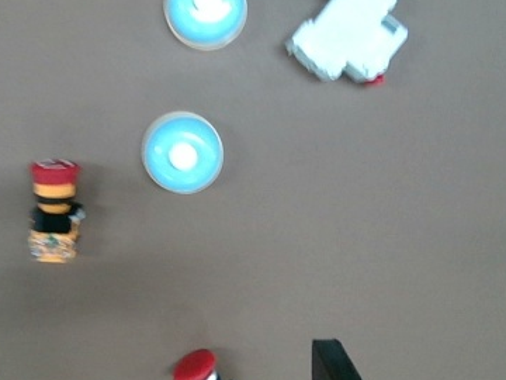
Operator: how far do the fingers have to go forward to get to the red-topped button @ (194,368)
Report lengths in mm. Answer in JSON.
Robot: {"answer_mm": 256}
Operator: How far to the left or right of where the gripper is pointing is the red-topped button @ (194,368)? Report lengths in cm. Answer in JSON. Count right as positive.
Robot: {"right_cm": 1.9}
